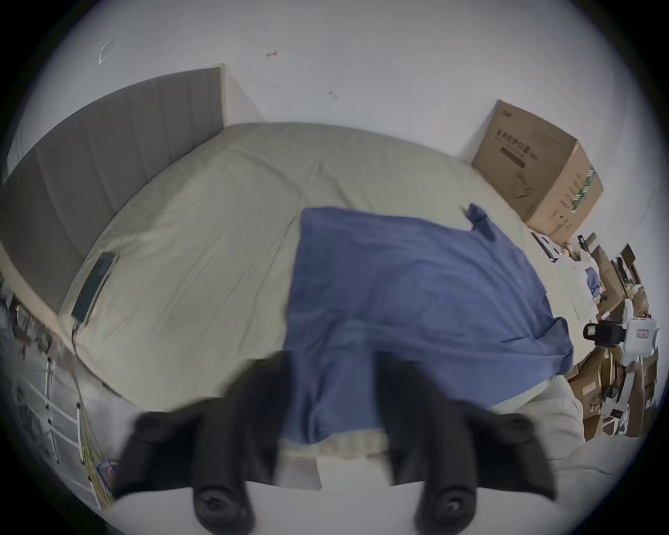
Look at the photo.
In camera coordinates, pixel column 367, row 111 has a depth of 81.4 cm.
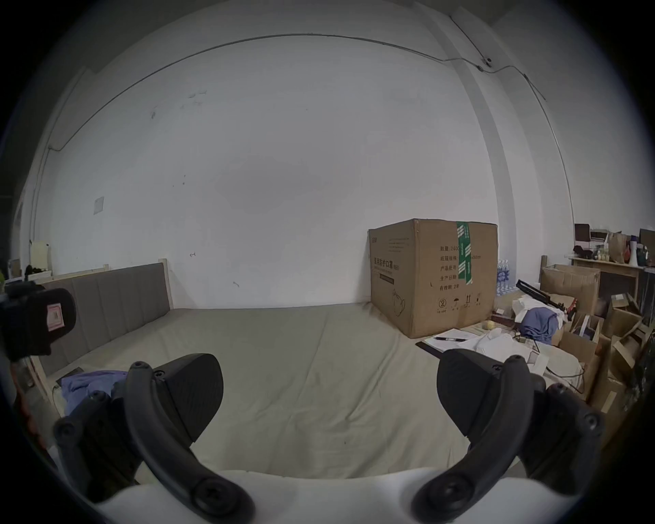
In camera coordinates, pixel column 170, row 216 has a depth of 114.0 cm.
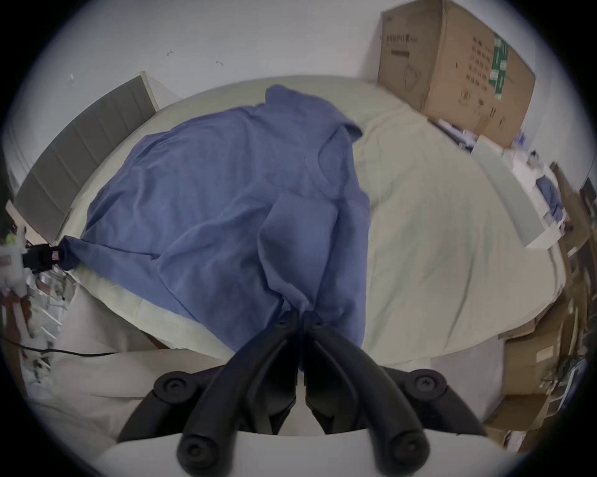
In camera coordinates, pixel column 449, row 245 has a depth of 15.5 cm.
